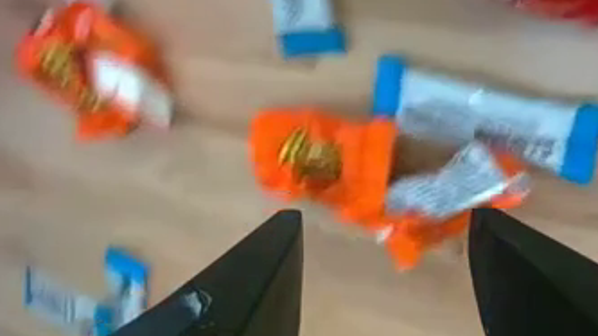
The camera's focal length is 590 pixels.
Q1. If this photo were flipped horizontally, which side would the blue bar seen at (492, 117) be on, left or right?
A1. left

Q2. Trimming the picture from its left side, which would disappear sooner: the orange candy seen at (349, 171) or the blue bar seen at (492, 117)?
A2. the orange candy

